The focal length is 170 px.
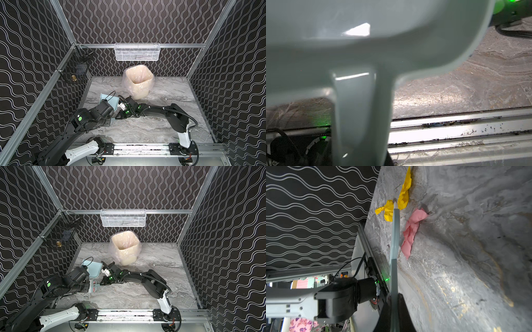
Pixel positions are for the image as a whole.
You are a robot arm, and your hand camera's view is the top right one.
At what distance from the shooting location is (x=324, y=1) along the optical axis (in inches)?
2.17

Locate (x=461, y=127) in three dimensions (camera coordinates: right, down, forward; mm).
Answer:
(113, 74, 394)

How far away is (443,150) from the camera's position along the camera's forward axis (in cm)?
39.1

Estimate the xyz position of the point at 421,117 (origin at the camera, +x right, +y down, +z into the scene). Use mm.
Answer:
(38, 59, 374)

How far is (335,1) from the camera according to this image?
5.7 centimetres

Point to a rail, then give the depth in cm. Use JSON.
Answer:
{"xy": [477, 130], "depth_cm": 40.3}

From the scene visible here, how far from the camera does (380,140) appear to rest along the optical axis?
7.2 centimetres

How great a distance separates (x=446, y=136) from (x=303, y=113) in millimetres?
280

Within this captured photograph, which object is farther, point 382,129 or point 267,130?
point 267,130

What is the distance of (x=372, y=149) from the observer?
0.075m

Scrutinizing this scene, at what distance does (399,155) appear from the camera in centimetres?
37.1

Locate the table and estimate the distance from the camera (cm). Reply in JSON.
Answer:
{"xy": [504, 70], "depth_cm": 39.7}

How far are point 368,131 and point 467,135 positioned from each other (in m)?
0.365

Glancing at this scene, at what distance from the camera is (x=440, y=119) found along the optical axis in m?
0.383

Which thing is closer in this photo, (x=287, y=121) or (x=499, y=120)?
(x=287, y=121)

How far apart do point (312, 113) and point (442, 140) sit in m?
0.257

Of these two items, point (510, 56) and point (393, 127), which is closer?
point (393, 127)

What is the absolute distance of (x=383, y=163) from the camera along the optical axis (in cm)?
7.7

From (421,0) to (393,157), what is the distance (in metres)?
0.338
